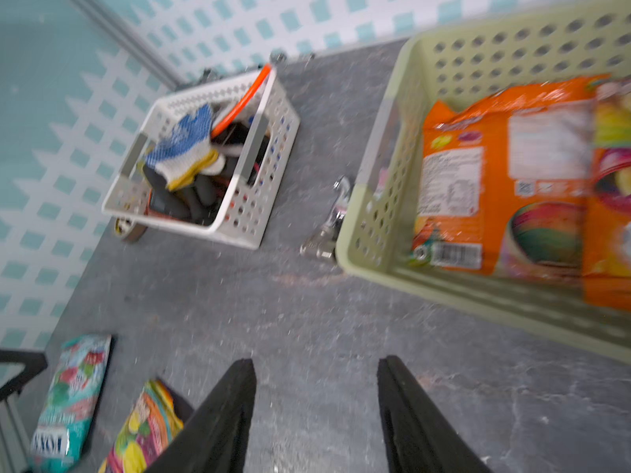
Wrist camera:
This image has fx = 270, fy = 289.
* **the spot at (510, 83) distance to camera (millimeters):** 238
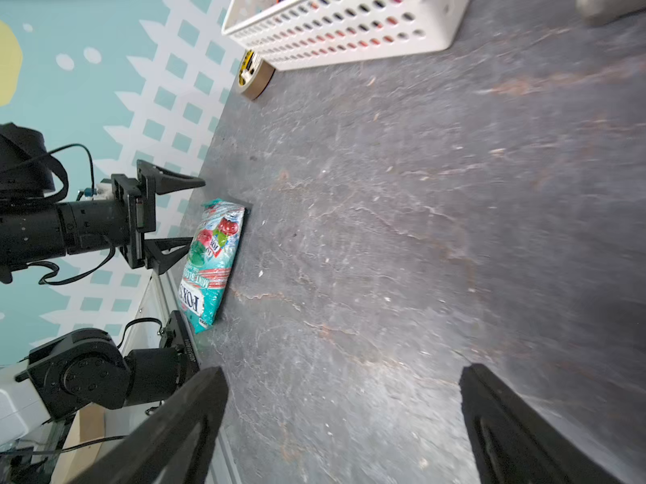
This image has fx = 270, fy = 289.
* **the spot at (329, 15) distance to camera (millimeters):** 220
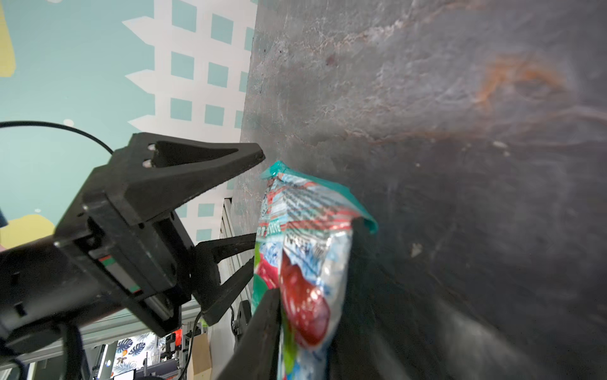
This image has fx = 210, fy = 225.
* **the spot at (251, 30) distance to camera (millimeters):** 335
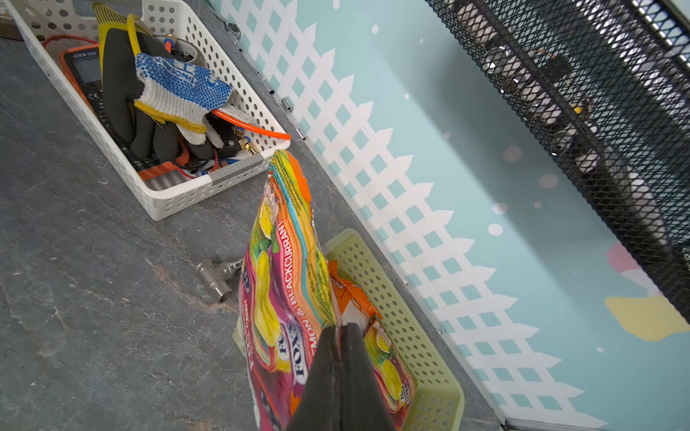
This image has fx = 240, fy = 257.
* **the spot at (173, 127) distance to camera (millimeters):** 304
